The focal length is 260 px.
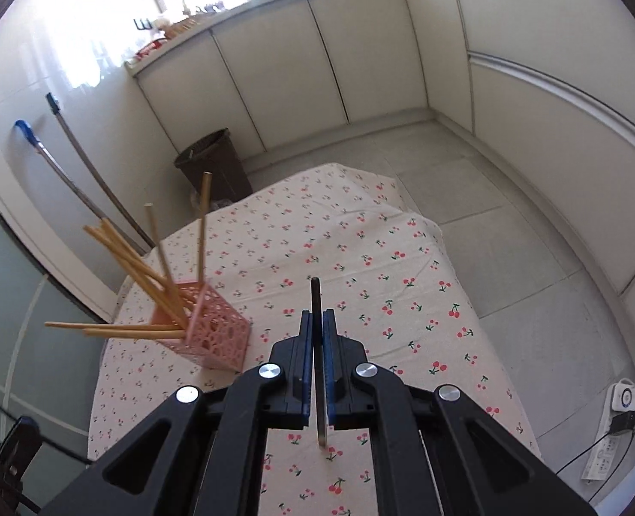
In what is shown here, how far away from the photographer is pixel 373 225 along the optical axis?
374 mm

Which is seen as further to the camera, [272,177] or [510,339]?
[272,177]

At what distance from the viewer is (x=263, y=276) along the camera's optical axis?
0.373 metres

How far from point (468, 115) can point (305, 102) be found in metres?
0.674

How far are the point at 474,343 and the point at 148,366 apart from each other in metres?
0.444

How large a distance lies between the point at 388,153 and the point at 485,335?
923 millimetres

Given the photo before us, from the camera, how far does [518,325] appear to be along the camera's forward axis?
0.426 meters

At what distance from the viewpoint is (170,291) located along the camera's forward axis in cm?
26.7

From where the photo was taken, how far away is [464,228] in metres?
0.638

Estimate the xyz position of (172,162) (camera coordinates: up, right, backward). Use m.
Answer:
(0.437, -0.667, -1.025)

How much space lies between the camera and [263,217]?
468 millimetres

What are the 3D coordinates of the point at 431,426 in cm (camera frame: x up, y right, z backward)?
(-5.2, 3.5, -6.4)

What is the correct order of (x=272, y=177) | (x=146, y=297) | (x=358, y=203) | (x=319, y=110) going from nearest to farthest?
(x=358, y=203) → (x=146, y=297) → (x=319, y=110) → (x=272, y=177)

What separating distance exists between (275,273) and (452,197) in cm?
63.1

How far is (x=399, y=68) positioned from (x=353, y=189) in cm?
89.8

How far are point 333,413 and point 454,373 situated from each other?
20.5cm

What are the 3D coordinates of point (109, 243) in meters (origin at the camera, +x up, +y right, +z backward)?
(0.016, -0.239, -0.234)

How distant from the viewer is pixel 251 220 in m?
0.473

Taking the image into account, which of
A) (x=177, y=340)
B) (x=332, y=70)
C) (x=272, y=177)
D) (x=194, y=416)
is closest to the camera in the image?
(x=194, y=416)

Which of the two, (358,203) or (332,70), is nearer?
(358,203)

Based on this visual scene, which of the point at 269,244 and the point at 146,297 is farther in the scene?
the point at 146,297

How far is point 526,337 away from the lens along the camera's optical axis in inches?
15.84

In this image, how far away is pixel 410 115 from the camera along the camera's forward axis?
107.1 centimetres
